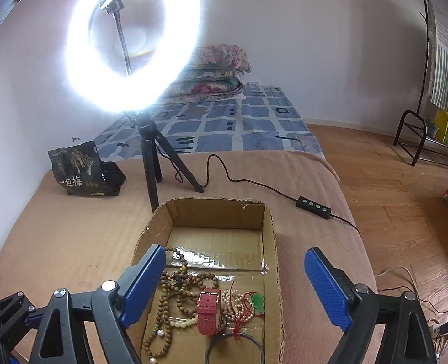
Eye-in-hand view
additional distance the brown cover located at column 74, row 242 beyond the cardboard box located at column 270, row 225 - 0.062 m
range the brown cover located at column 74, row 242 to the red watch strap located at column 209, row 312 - 0.342 m
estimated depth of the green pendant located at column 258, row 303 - 0.208 m
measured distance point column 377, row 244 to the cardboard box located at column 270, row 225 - 0.667 m
